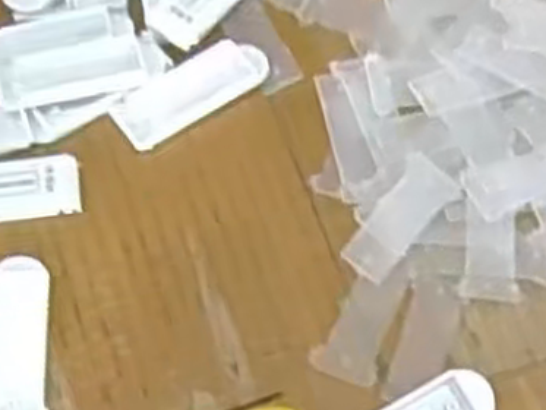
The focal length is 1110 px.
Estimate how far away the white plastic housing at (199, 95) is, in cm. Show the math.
Opposite edges: (121, 133), (262, 51)
Physical span ≈ 5.8 cm
Span in the image = √((262 − 121)² + (133 − 51)²) = 163 px
Distance = focal length × physical span / span in the image = 1110 × 5.8 / 163 = 39.5 cm
